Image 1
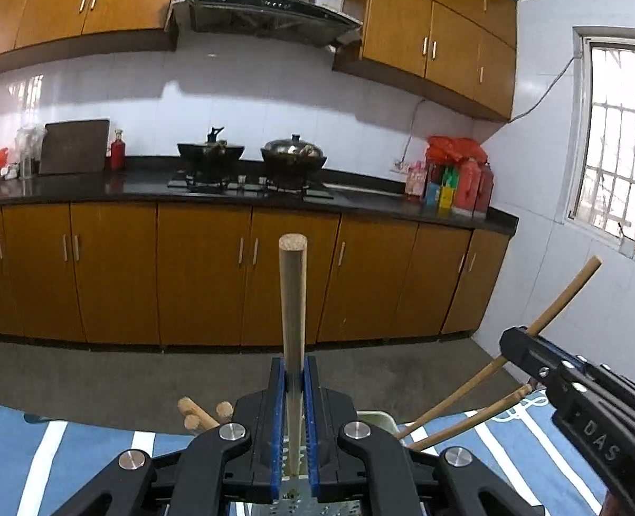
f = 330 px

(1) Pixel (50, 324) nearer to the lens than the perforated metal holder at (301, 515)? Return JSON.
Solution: {"result": false}
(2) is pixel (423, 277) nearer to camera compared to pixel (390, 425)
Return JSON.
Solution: {"result": false}
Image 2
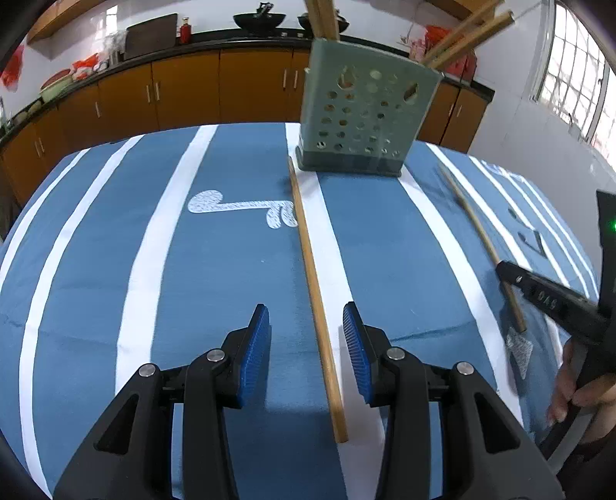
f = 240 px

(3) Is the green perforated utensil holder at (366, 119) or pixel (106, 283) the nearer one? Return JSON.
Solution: {"result": "pixel (106, 283)"}
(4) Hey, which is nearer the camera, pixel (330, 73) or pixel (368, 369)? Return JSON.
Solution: {"result": "pixel (368, 369)"}
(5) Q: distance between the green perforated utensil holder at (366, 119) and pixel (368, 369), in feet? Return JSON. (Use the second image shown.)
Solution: {"result_ft": 0.7}
